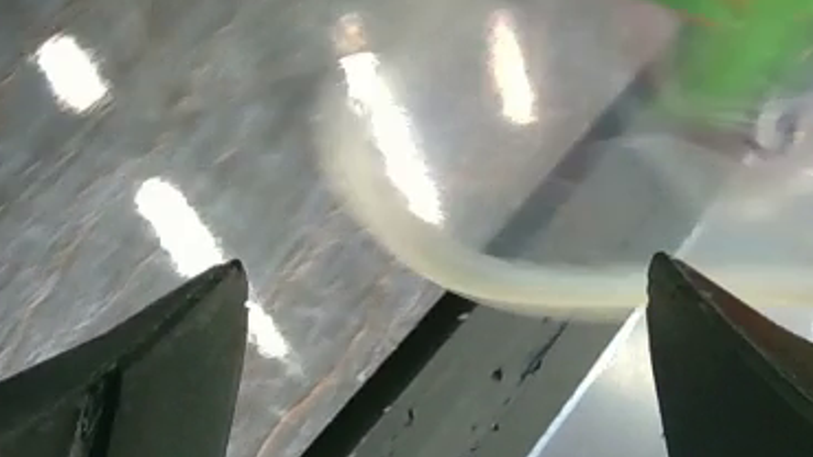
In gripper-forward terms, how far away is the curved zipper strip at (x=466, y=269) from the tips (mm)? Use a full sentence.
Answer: In the pointing direction, the distance still to close between the jaws and the curved zipper strip at (x=466, y=269) is 81 millimetres.
